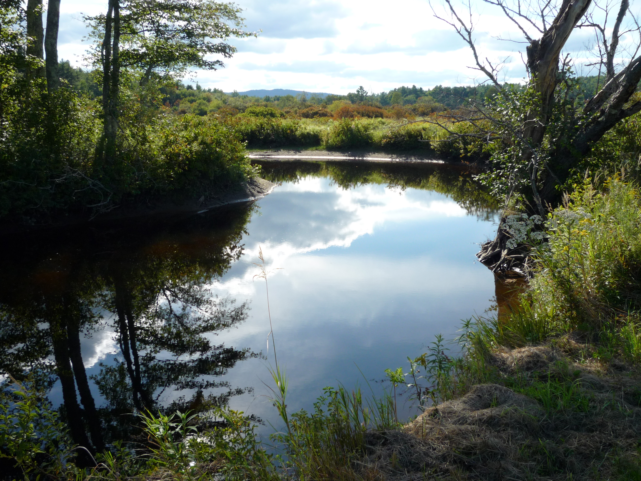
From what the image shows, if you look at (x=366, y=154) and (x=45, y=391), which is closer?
(x=45, y=391)

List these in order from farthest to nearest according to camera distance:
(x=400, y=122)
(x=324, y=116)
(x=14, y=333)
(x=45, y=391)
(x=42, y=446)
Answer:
1. (x=324, y=116)
2. (x=400, y=122)
3. (x=14, y=333)
4. (x=45, y=391)
5. (x=42, y=446)

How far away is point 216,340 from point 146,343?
0.87 meters

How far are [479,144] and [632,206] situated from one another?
4.66 meters

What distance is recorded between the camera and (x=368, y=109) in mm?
37125

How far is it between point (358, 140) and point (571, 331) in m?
23.9

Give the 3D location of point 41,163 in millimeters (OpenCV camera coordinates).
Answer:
(-6023, -1664, 8984)

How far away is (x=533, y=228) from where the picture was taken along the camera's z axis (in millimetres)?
6859

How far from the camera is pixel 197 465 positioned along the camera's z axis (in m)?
2.90

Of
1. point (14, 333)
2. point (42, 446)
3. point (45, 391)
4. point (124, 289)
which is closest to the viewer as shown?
point (42, 446)

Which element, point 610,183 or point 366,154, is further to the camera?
point 366,154

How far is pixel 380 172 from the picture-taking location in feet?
69.3

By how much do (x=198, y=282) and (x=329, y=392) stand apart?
4196 mm

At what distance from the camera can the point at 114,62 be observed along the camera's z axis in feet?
34.6

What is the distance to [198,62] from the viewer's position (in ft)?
44.4

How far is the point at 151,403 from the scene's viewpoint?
13.4ft

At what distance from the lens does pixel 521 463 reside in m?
2.66

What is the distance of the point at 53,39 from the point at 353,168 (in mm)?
14819

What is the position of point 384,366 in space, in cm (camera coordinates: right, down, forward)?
(73, 144, 476)

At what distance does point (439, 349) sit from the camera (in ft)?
16.6

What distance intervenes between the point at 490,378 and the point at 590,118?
546 cm

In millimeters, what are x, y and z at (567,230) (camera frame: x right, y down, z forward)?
(2798, -117, 4711)

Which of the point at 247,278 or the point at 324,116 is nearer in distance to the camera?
the point at 247,278
